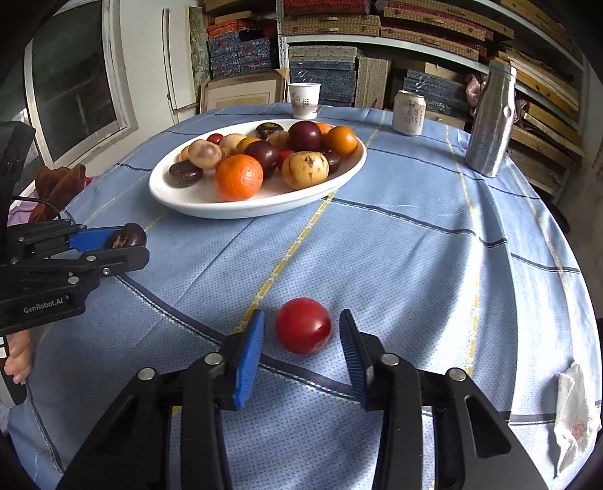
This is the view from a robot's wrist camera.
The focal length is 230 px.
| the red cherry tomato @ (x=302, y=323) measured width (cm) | 2.9 |
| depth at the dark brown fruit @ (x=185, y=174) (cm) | 22.4 |
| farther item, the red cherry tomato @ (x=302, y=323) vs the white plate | white plate |
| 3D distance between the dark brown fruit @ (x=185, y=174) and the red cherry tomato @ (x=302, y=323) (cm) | 21.3 |
